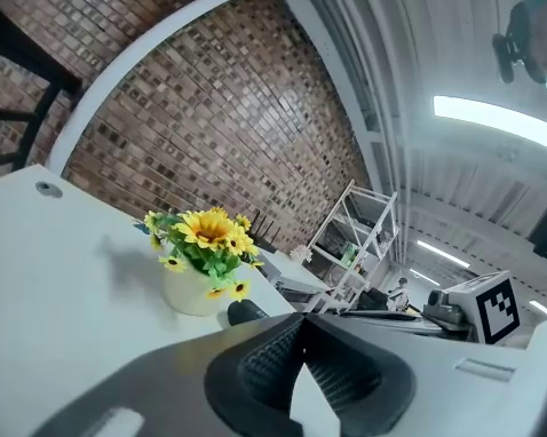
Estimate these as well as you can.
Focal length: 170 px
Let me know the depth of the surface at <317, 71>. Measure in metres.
1.20 m

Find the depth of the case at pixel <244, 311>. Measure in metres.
0.29 m

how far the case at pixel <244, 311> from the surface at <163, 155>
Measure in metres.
1.00 m

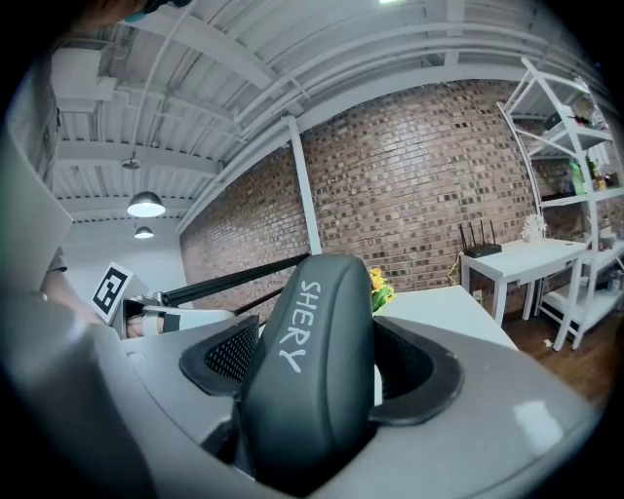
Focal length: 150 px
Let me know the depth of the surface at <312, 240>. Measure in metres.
1.35 m

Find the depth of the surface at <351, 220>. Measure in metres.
1.30 m

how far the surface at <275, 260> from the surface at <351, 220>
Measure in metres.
1.06 m

